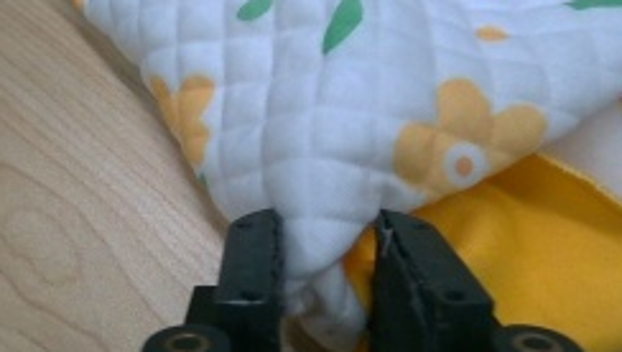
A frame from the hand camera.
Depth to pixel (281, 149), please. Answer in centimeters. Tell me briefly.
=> 9.4 cm.
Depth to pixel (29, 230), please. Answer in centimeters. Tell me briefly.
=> 12.4 cm.
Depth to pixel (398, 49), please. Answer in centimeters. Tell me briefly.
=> 9.5 cm.
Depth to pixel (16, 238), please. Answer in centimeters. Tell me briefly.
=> 12.3 cm.
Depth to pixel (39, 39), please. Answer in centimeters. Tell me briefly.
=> 15.8 cm.
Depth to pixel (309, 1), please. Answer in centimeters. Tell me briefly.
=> 9.9 cm.
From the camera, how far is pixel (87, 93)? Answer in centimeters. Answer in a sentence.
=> I'd estimate 14.8 cm.
